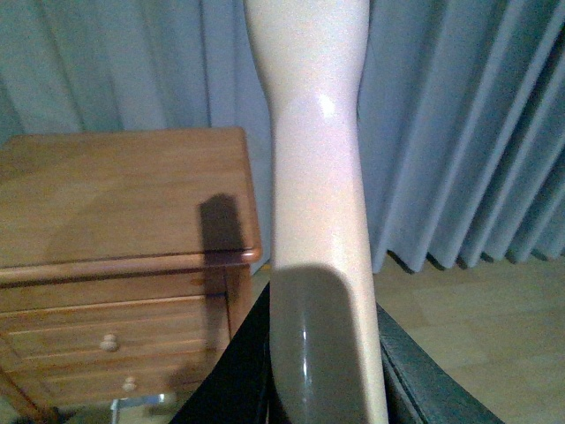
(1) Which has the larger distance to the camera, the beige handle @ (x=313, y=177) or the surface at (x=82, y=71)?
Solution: surface at (x=82, y=71)
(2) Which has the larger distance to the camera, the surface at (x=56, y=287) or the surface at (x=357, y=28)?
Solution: surface at (x=56, y=287)
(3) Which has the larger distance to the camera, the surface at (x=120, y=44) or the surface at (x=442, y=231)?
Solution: surface at (x=442, y=231)
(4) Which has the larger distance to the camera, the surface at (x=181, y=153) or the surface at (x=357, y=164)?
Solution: surface at (x=181, y=153)
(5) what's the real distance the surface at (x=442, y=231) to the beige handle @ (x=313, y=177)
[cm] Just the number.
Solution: 109.9
